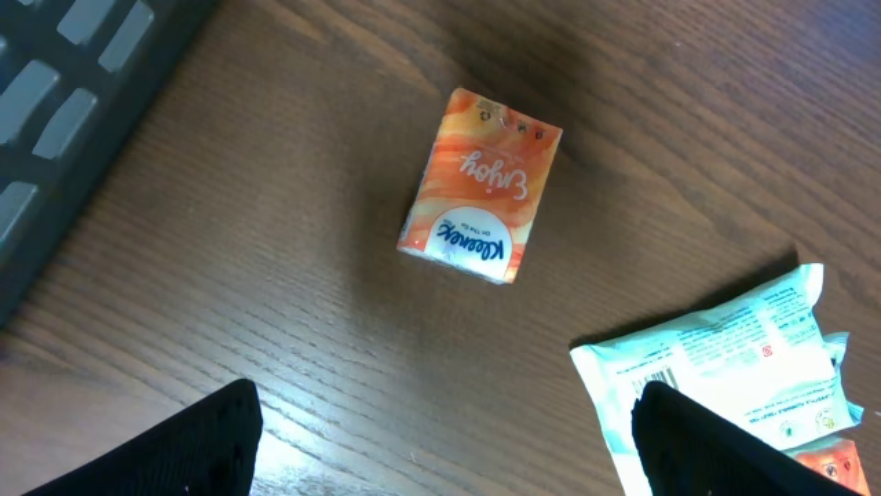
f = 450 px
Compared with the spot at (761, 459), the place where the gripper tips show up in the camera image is higher.
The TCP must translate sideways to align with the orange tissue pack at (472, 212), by 1.3 cm right.
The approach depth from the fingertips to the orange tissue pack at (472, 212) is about 10.8 cm.
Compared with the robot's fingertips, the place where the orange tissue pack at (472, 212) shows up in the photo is higher.
